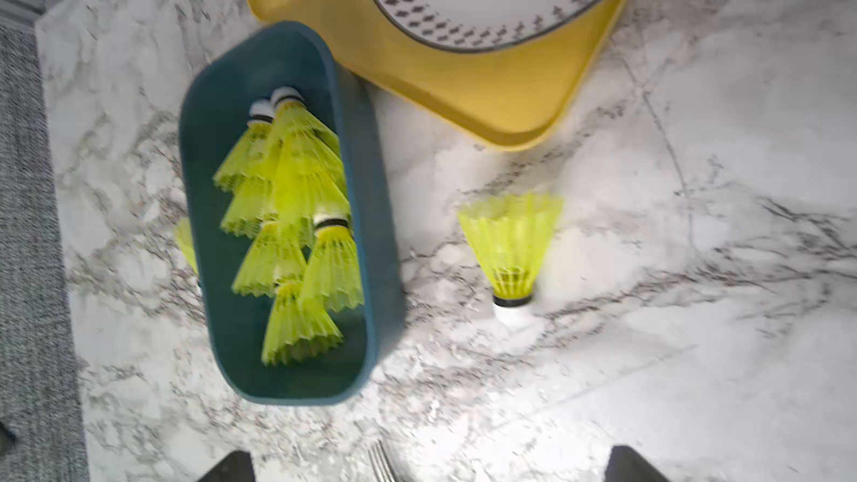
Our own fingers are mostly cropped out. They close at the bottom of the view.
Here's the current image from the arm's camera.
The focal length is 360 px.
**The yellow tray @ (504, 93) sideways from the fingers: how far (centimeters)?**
4.9cm to the right

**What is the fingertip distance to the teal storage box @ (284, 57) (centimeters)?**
~28.5cm

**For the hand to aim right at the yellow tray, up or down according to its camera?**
up

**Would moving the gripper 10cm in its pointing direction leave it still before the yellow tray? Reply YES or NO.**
YES

